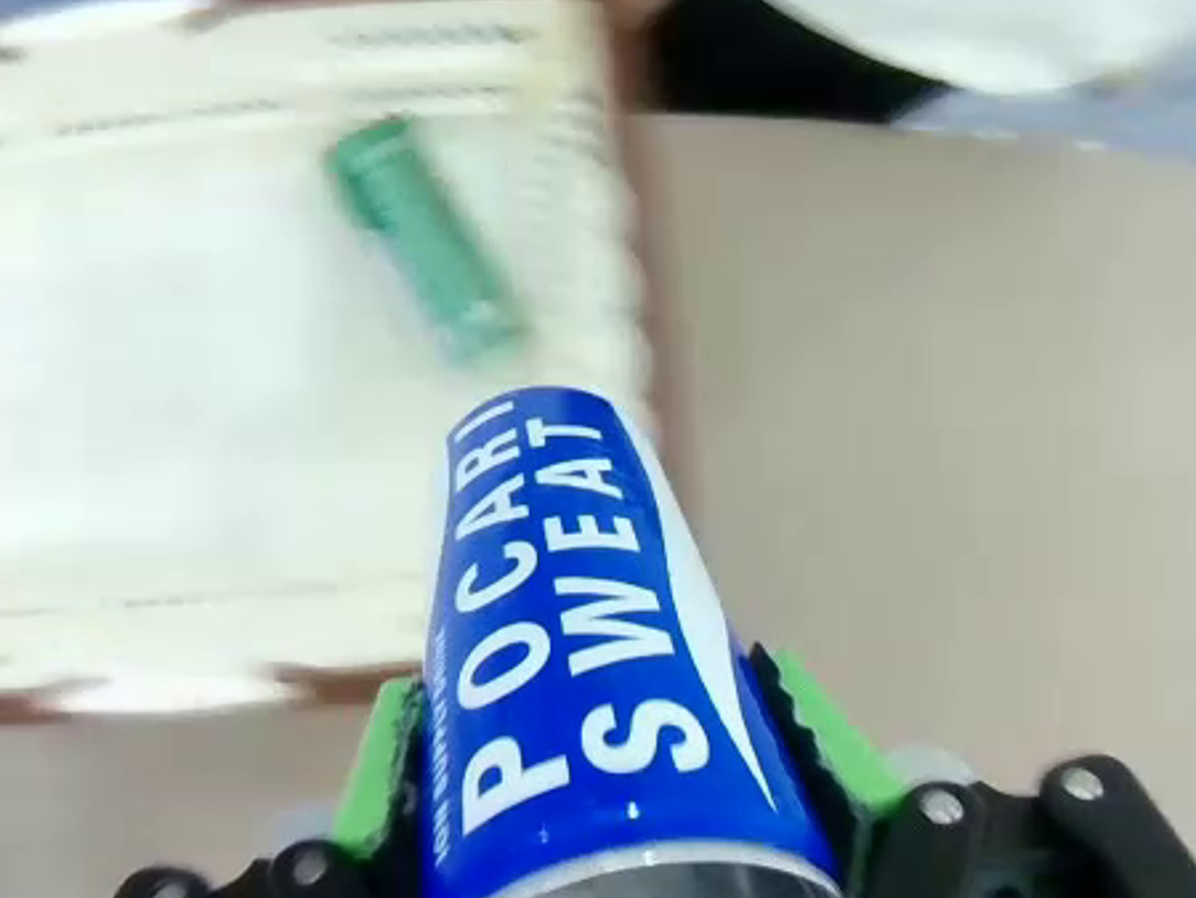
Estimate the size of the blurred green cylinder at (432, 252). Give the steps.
Actual span ≈ 13.0 cm
Edge pixels: (359, 130), (495, 355)
Span in the image = √((495 - 359)² + (355 - 130)²) = 263 px
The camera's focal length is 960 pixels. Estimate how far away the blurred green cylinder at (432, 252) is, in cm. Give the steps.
Depth = focal length × actual span / span in the image = 960 × 13.0 / 263 = 47.5 cm
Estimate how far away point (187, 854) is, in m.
0.52
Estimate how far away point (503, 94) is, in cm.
46.0
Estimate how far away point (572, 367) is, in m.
0.50
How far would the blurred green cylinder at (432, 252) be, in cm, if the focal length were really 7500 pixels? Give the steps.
Depth = focal length × actual span / span in the image = 7500 × 13.0 / 263 = 370.7 cm
